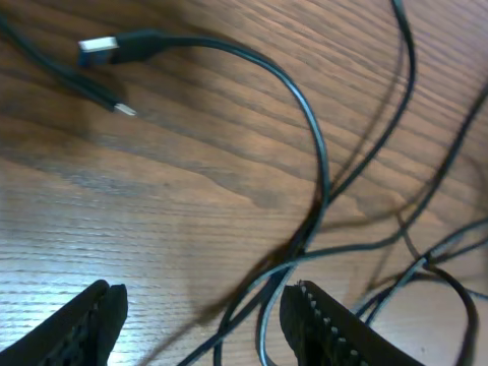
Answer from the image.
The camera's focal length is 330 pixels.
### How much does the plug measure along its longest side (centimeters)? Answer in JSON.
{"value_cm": 3.7}

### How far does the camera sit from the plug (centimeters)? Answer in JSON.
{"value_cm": 13.6}

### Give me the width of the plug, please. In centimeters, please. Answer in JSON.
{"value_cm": 1.1}

